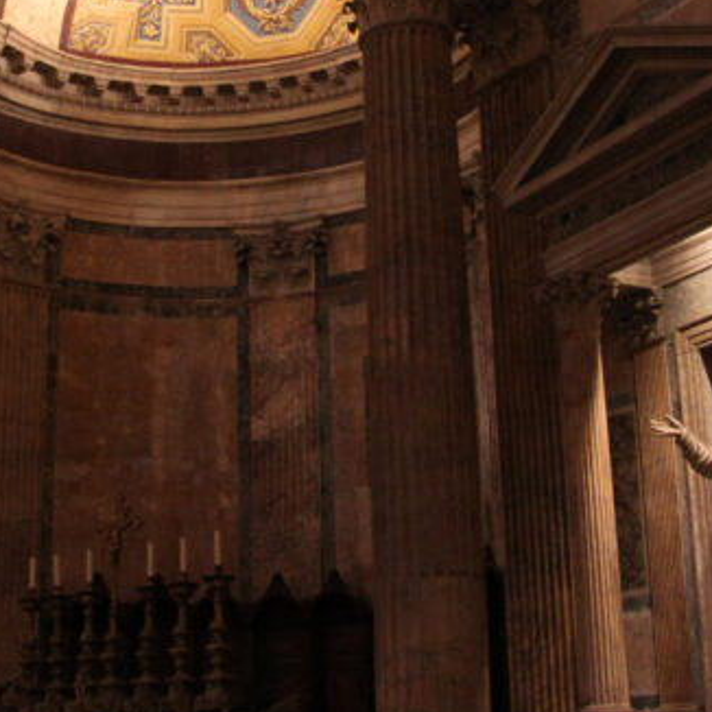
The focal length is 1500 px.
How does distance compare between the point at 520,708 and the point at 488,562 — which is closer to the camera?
the point at 520,708

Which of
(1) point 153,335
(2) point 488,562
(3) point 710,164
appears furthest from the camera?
(1) point 153,335

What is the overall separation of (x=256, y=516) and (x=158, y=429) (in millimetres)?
1545

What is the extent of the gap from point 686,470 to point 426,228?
7.83 feet

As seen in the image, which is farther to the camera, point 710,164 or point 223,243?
point 223,243

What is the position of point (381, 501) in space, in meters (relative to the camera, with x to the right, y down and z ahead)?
(0.17, 0.97, 10.19)

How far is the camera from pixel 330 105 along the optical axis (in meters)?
18.3

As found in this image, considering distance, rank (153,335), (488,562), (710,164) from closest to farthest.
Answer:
(710,164) < (488,562) < (153,335)

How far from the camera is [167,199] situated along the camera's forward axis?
18373mm

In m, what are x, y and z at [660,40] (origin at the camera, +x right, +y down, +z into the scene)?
(1.87, -1.94, 9.21)

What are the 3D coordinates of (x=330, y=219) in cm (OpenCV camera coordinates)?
(-30, -166, 1818)

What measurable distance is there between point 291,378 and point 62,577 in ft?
11.5

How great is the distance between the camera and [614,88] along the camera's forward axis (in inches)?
380

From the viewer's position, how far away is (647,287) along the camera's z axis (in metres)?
10.6

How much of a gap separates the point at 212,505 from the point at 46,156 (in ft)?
14.9

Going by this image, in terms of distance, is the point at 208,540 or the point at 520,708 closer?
the point at 520,708

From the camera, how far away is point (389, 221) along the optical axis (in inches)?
412

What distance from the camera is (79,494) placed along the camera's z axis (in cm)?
1697

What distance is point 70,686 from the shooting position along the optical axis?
14703 millimetres

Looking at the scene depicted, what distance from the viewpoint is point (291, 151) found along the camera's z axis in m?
18.5

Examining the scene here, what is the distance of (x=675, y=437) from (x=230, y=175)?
9.62 metres

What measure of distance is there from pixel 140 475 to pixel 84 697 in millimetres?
3692

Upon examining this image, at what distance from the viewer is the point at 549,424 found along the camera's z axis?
35.0 ft
